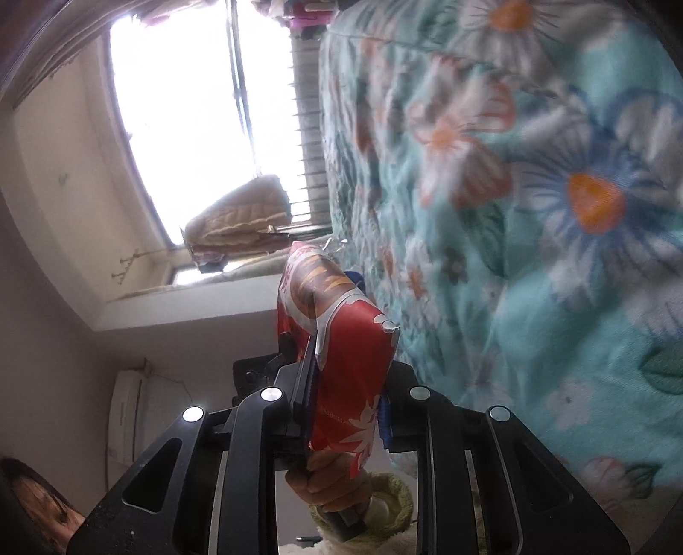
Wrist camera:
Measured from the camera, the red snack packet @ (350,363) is eighty-nine millimetres away.
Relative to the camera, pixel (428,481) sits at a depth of forty-nine millimetres.
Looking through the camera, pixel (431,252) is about one hundred forty-seven millimetres away.
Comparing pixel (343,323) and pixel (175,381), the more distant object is pixel (175,381).
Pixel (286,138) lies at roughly two thousand twenty-seven millimetres from the camera.
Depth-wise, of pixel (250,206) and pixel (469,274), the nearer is pixel (469,274).
